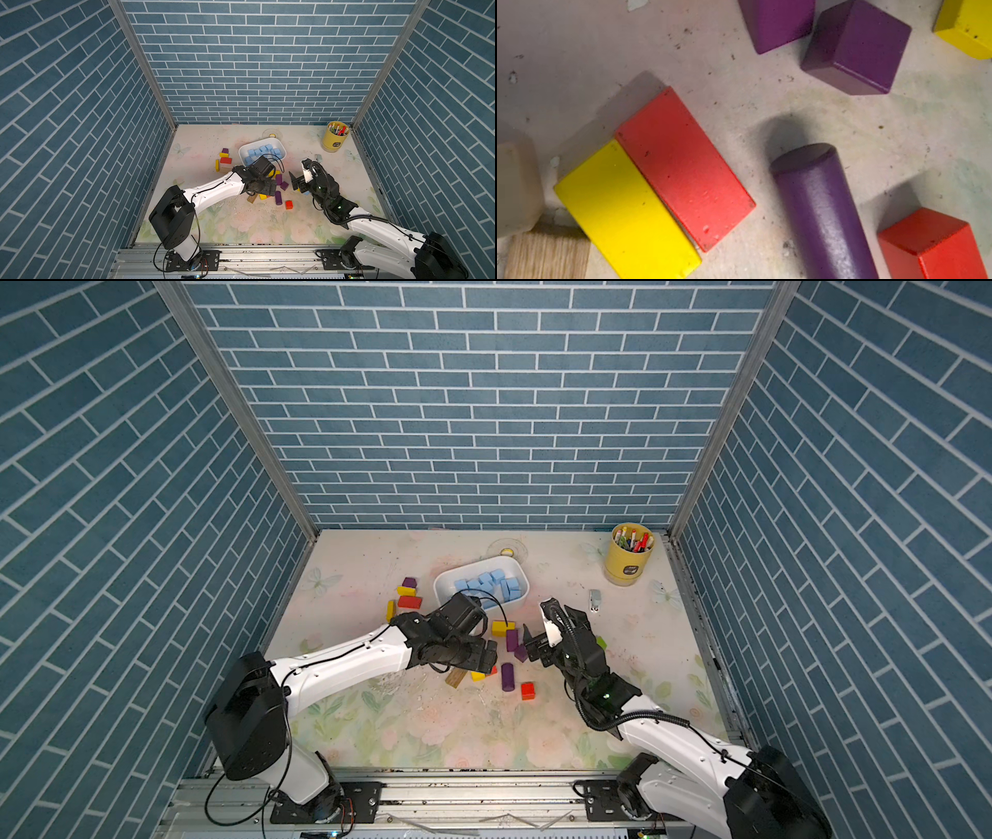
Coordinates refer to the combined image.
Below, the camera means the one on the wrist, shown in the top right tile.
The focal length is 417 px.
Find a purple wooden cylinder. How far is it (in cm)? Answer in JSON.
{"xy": [824, 222], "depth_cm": 16.8}
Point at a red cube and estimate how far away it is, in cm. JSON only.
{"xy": [933, 258], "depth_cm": 18.0}
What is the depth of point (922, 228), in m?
0.193
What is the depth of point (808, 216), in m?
0.169
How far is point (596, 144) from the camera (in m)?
0.176
